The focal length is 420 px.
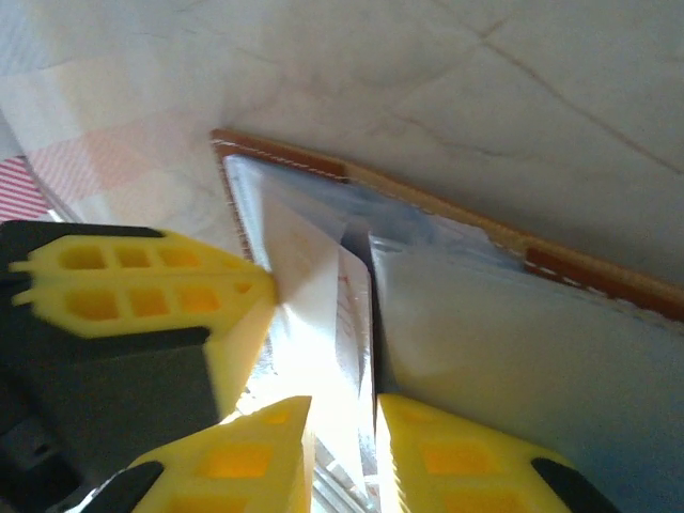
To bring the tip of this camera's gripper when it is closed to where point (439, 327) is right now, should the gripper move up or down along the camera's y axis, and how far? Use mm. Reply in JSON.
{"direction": "up", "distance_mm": 22}

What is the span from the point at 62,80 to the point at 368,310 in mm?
223

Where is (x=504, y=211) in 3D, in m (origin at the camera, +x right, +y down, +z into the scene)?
(0.028, -0.008, 0.070)

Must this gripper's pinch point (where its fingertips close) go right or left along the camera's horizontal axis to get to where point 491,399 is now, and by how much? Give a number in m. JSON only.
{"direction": "right", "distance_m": 0.027}

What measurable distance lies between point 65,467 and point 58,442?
0.054ft

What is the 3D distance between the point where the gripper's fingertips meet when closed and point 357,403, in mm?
19

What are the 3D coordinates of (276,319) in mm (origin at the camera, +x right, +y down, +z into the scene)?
(-21, 21, 144)

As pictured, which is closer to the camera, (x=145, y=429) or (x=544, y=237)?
(x=544, y=237)

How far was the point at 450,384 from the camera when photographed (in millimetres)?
82

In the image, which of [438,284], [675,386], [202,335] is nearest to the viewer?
[675,386]

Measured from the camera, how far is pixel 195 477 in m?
0.061

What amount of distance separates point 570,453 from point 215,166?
0.123 m

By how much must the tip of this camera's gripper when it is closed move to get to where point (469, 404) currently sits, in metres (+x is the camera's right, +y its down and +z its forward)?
(0.024, -0.007, -0.013)

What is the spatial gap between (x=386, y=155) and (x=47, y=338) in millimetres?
75

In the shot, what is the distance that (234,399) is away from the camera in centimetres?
11.2

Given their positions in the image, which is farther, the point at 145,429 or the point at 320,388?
the point at 320,388

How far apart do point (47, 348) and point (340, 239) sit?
6.0cm

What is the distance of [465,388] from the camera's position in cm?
7.9

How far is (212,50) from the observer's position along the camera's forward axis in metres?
0.108

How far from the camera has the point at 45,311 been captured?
0.085m

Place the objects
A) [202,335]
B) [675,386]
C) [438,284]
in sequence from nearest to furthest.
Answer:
[675,386], [438,284], [202,335]

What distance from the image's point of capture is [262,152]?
112mm

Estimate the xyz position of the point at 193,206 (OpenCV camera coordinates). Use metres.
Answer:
(-0.058, -0.021, 0.171)

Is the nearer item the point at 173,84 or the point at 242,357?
the point at 242,357

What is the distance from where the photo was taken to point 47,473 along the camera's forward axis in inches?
3.89

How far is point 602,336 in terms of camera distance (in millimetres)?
60

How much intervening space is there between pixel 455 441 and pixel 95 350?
6.9cm
